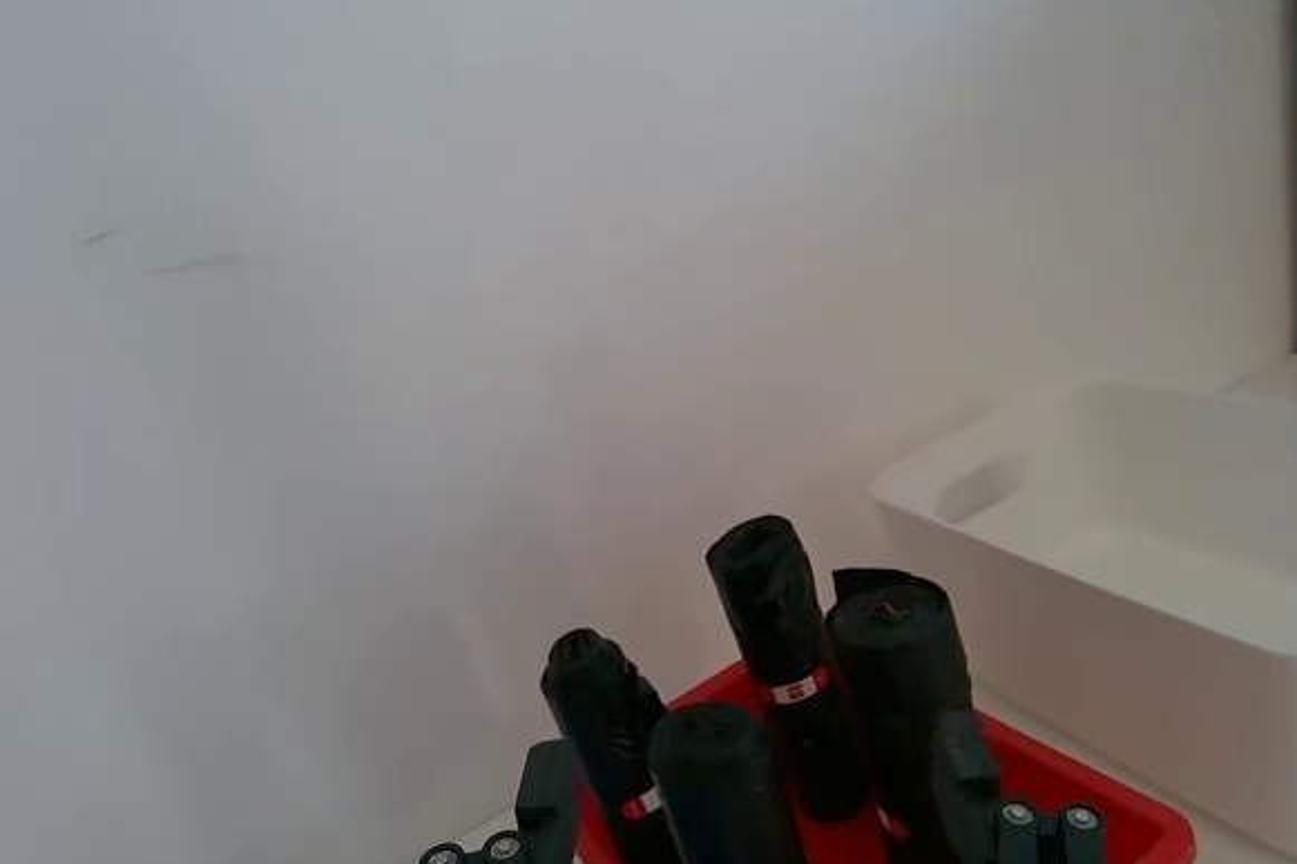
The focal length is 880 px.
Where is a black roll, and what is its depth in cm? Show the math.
Location: (711, 753)
Edges: (677, 842), (790, 808)
Size in the image = √((790 - 677)² + (842 - 808)²) = 118 px
True size ≈ 3.8 cm
Distance from the camera = focal length · true size / size in the image = 880 · 3.8 / 118 = 28.3 cm
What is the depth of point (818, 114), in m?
0.55
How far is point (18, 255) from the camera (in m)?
0.38
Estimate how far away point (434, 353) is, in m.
0.47
